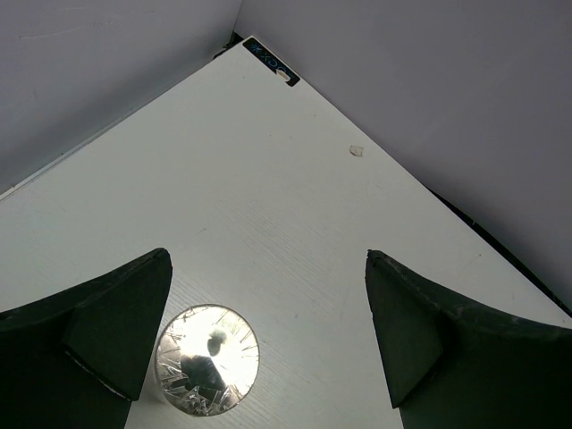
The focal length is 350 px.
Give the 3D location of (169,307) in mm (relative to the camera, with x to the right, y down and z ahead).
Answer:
(-117, 96, 371)

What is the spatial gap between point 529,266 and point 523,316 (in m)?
0.135

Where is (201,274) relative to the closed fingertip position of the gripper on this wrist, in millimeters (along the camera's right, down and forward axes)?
(-83, 48, 251)

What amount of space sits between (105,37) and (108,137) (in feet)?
0.363

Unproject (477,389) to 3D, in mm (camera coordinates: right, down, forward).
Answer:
(38, 32, 66)

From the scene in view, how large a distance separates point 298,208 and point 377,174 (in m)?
0.181

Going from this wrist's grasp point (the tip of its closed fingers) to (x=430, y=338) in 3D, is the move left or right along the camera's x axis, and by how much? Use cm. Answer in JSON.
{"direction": "right", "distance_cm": 4.2}

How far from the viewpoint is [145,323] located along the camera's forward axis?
4.78 inches

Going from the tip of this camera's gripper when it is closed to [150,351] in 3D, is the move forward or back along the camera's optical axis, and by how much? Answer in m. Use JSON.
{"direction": "back", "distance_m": 0.022}

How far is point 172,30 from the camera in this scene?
1.522ft

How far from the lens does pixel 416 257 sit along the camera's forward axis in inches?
21.71

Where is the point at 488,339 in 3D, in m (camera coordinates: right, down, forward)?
(0.037, 0.022, 0.062)

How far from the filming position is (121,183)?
405 mm

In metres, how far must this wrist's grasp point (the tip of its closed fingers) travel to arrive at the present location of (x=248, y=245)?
0.293

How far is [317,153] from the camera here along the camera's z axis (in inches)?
21.87

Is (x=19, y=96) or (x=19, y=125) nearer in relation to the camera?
(x=19, y=96)

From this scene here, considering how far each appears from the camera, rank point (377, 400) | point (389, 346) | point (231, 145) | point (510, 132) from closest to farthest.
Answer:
point (389, 346) < point (377, 400) < point (231, 145) < point (510, 132)

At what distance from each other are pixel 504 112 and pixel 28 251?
63.4cm

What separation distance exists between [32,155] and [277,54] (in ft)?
1.360

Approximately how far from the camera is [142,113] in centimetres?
45.3

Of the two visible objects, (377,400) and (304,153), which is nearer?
(377,400)

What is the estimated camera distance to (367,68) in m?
0.559

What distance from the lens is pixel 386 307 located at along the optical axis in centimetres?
12.0

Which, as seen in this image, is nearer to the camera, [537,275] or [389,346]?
[389,346]

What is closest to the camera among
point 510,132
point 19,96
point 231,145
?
point 19,96

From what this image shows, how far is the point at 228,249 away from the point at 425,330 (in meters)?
0.352

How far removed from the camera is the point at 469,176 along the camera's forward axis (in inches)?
24.19
